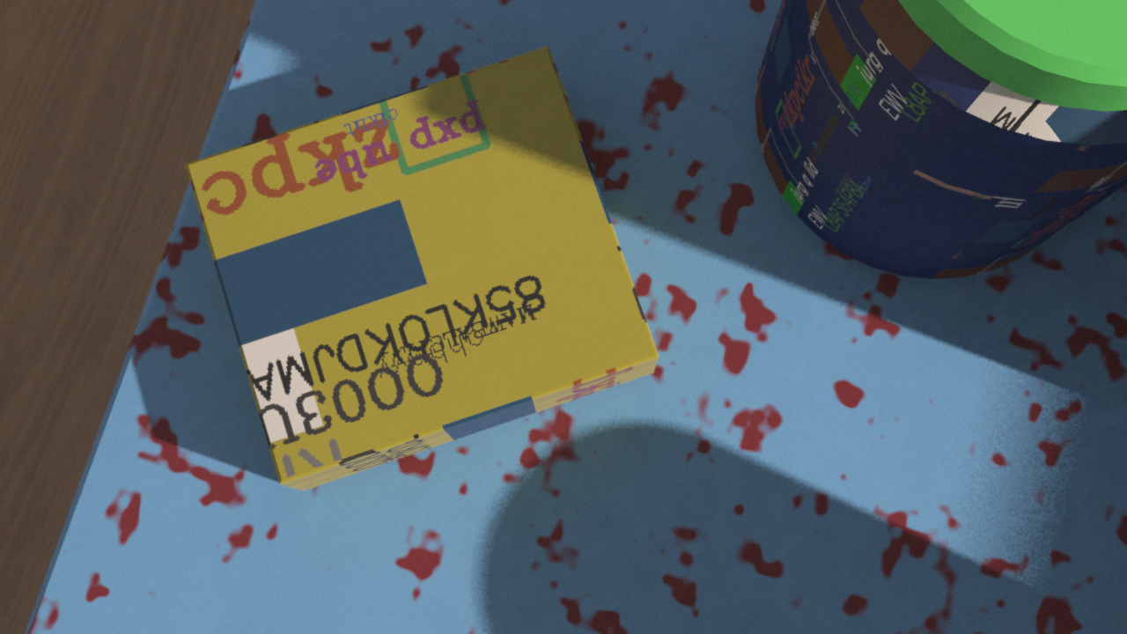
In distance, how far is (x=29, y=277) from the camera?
0.98 metres

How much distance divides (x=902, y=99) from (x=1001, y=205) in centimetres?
4.0

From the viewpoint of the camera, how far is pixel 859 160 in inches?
10.84

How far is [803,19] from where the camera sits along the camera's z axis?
266 mm

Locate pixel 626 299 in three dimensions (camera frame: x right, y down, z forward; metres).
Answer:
(0.014, -0.004, 0.309)

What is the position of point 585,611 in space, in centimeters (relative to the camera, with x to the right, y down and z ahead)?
(0.5, 6.9, 32.3)

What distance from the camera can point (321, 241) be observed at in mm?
312

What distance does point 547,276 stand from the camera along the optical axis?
0.31m

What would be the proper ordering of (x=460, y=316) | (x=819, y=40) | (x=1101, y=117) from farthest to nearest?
(x=460, y=316), (x=819, y=40), (x=1101, y=117)

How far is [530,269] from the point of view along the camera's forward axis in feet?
1.02

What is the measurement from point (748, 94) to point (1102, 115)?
13.1cm

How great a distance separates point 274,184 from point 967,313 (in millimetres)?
168

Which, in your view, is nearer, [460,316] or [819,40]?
[819,40]

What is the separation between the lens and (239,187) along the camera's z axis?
315 millimetres

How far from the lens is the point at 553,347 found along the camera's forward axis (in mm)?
307

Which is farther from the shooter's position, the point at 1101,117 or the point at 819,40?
the point at 819,40

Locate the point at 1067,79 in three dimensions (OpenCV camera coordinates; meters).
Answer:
(0.077, -0.036, 0.210)

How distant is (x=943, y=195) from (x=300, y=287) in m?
0.14

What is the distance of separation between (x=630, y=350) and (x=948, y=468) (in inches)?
3.33

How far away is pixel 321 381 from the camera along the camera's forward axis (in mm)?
306

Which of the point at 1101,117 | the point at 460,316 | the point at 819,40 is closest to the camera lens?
the point at 1101,117

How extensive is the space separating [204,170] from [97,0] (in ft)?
2.54
